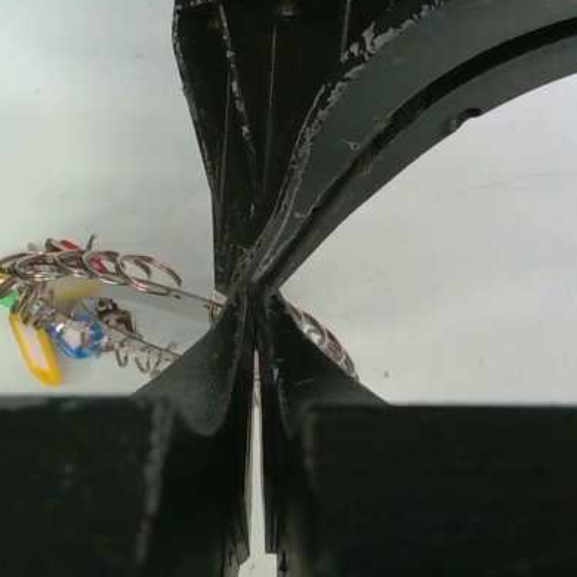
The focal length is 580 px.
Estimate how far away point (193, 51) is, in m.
0.15
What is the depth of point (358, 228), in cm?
41.4
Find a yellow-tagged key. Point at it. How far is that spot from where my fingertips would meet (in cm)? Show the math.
Where the fingertips would meet: at (256, 296), depth ≈ 14.9 cm
Yellow-tagged key: at (33, 341), depth ≈ 29.8 cm
Forward = object depth - fingertip depth = 29.8 - 14.9 = 14.9 cm
Right of the fingertips ≈ -11.7 cm
Down from the fingertips ≈ 4.0 cm
Distance = sqrt(forward^2 + right^2 + down^2) = sqrt(14.9^2 + (-11.7)^2 + 4.0^2) = 19.4 cm
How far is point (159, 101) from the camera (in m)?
0.37
